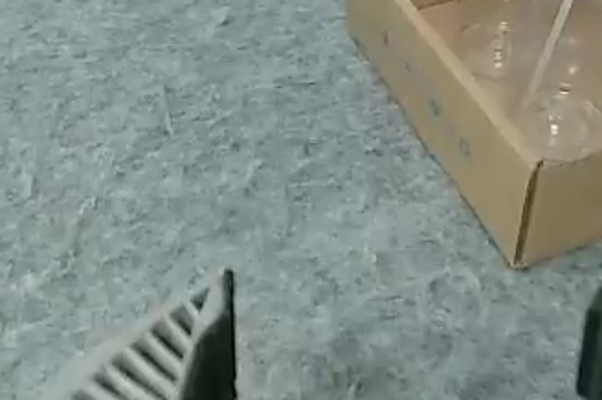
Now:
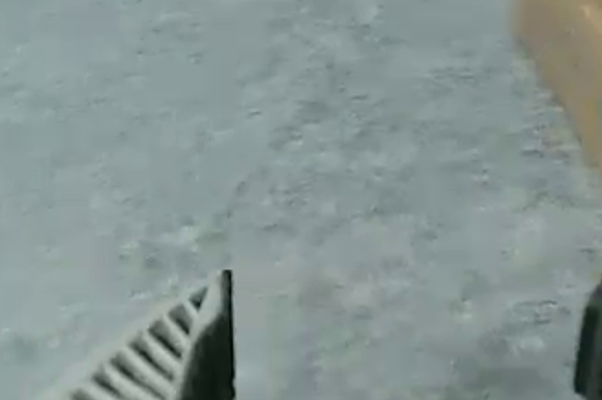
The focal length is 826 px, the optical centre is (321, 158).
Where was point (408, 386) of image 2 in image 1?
[265, 397]
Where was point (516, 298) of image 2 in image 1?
[365, 296]
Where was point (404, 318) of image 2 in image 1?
[259, 330]
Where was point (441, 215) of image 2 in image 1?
[290, 224]
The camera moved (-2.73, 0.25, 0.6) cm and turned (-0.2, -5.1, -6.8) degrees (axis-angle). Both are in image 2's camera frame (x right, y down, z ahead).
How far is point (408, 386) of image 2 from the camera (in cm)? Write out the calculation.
Match in image 1: (265, 397)
Lens distortion: small
With the camera's turn undone = (265, 397) rotated by (0.2, 5.1, 6.8) degrees = (311, 389)
Disparity in x = 311 - 408 = -97 px
Pixels from centre = 311 - 321 = -10 px
Depth = (focal length * move right - pixels from centre * move ahead) / disparity = (826 * (-2.73) - (-10) * 0.6) / (-97) = (-2254.98 - (-6)) / (-97) = -2248.98 / (-97) = 23.2 cm
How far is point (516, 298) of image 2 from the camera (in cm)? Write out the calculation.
Match in image 1: (365, 296)
Lens distortion: small
With the camera's turn undone = (365, 296) rotated by (0.2, 5.1, 6.8) degrees = (422, 303)
Disparity in x = 422 - 516 = -94 px
Pixels from centre = 422 - 321 = 101 px
Depth = (focal length * move right - pixels from centre * move ahead) / disparity = (826 * (-2.73) - 101 * 0.6) / (-94) = (-2254.98 - 60.6) / (-94) = -2315.58 / (-94) = 24.6 cm
